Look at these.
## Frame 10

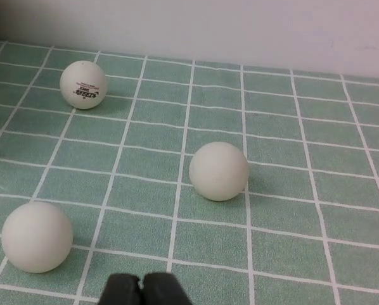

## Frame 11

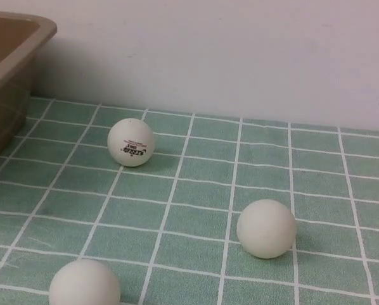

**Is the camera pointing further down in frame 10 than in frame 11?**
yes

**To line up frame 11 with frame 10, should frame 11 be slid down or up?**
up

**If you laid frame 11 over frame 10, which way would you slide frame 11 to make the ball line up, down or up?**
up

